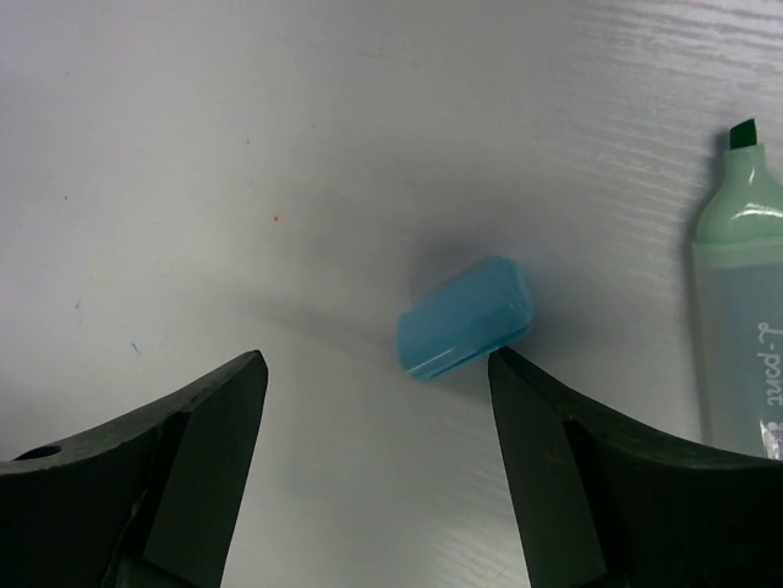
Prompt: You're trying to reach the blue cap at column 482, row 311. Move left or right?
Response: Right

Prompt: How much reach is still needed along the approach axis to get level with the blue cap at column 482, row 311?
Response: 0.007 m

